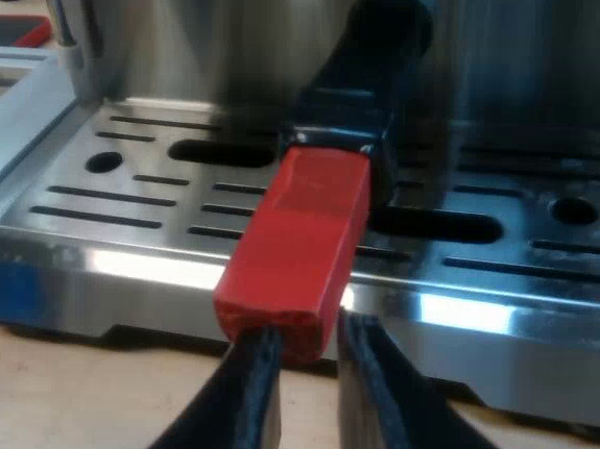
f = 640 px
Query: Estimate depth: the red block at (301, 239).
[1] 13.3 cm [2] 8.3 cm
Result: 1
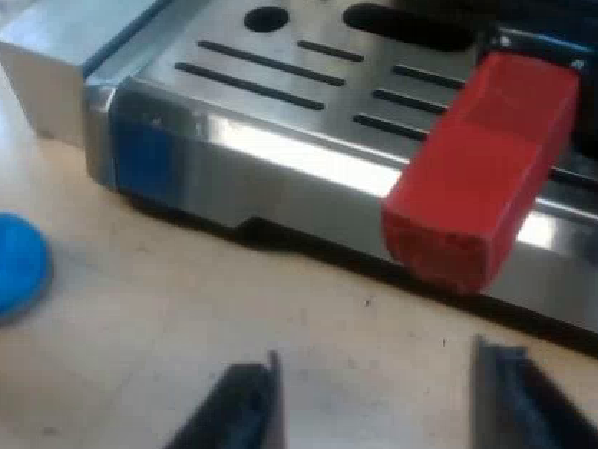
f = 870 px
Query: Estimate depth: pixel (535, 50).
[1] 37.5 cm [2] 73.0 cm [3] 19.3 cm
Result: 3
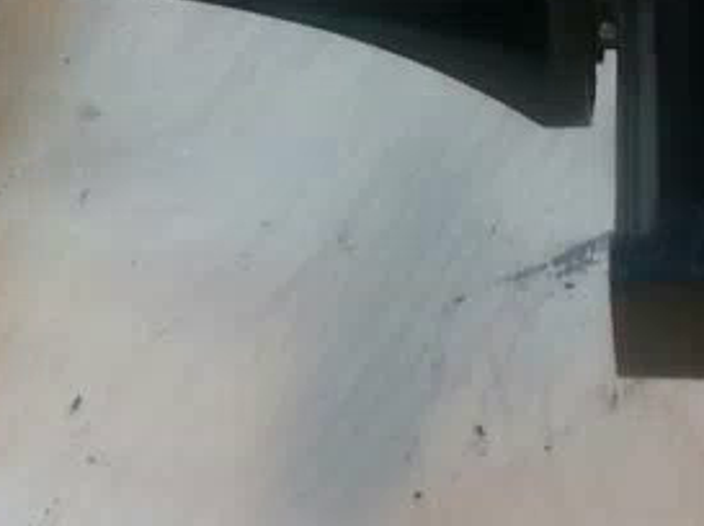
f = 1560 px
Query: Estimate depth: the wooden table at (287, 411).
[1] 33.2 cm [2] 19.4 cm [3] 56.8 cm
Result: 1
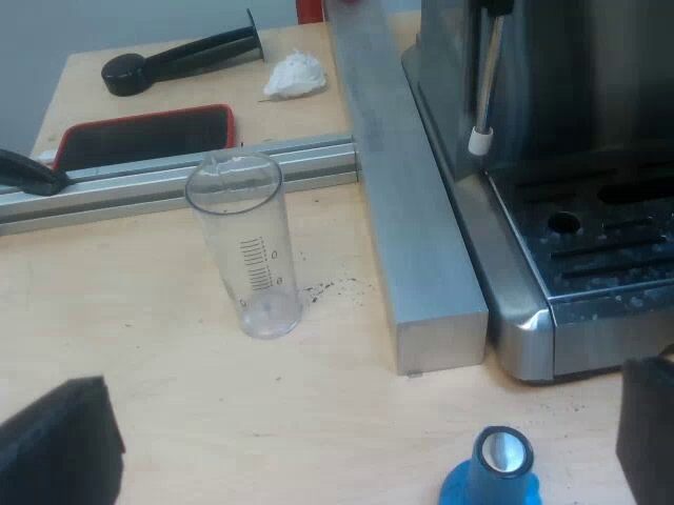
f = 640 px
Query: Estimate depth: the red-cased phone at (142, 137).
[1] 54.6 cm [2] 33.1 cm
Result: 1
